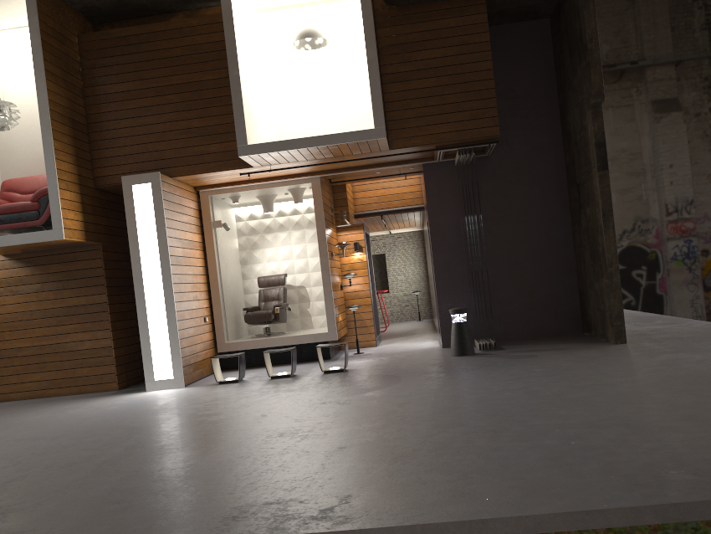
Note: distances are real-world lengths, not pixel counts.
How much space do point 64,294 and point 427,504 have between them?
29.0ft

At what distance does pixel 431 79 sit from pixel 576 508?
8.24m

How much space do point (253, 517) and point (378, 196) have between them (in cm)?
1172

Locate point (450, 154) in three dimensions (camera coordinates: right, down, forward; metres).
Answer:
(1.50, -1.77, 11.77)

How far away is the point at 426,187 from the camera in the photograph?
39.8ft

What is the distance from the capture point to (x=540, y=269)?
1195cm

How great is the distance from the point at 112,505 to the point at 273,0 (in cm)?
894

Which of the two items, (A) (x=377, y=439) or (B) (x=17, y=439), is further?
(B) (x=17, y=439)

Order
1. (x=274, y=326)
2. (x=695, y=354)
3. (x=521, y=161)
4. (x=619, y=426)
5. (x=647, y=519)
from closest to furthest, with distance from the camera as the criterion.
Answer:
(x=647, y=519)
(x=619, y=426)
(x=695, y=354)
(x=521, y=161)
(x=274, y=326)

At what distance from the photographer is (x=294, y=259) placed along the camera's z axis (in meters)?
13.9

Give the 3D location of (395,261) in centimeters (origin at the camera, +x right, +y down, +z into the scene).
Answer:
(116, -15, 2158)

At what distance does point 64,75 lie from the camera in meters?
10.6

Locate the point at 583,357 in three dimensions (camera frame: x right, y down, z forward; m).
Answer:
(2.76, 1.10, 8.90)

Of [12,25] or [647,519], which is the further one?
[12,25]

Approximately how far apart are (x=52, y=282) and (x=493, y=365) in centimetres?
669

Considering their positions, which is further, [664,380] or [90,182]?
[90,182]

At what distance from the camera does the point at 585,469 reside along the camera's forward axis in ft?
13.4

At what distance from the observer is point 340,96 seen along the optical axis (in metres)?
11.7

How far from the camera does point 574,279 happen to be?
469 inches

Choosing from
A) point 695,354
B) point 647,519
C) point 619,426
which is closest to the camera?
point 647,519

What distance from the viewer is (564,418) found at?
18.1 feet

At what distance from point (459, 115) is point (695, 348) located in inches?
177

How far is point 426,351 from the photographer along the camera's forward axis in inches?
463
